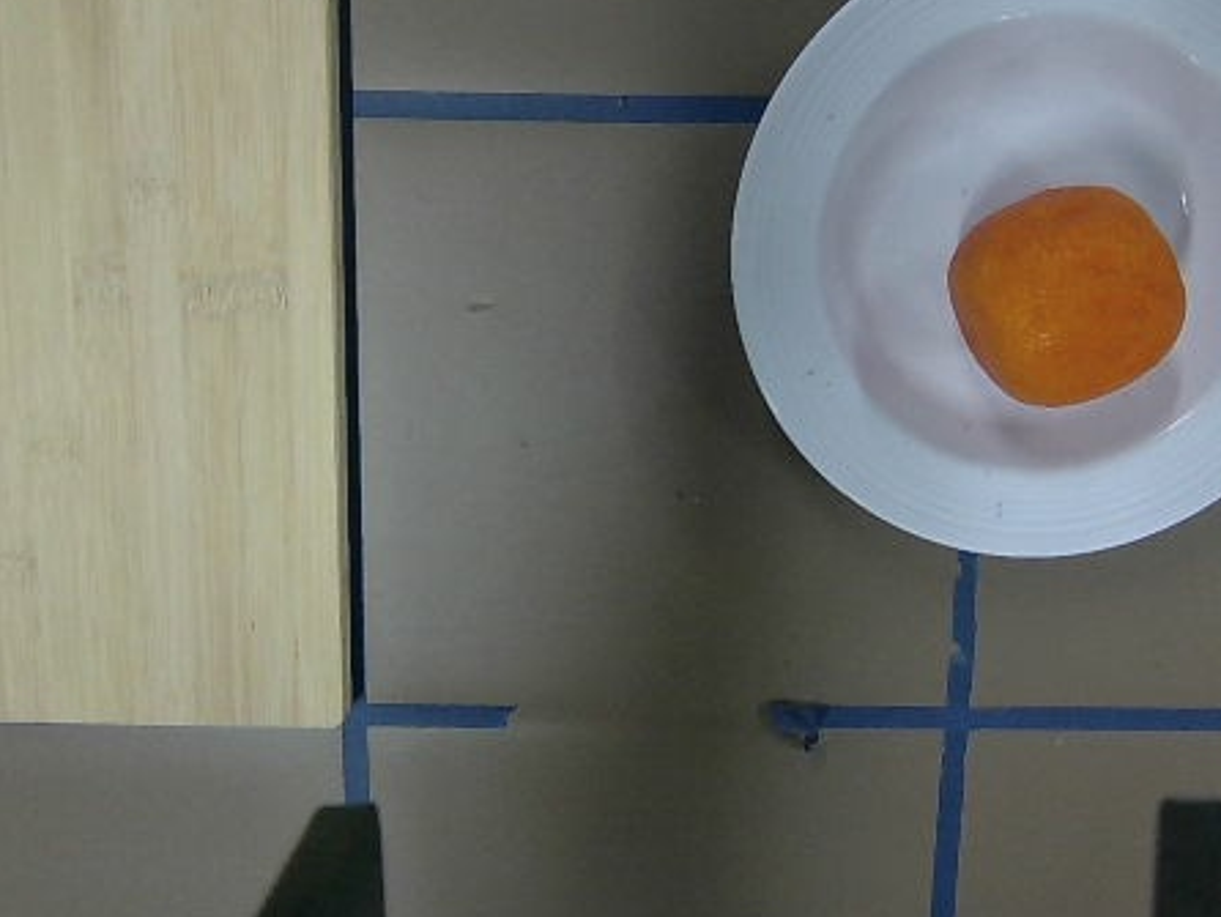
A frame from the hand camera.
If you moved each item into the custom-cut foam slot meant for the other, which would drop in easily, the round plate located at column 1038, row 53 or the orange located at column 1069, row 294?
=> the orange
Lit by the same flash from equal distance, which of the round plate located at column 1038, row 53 or the orange located at column 1069, row 294 would block less of the light?
=> the orange
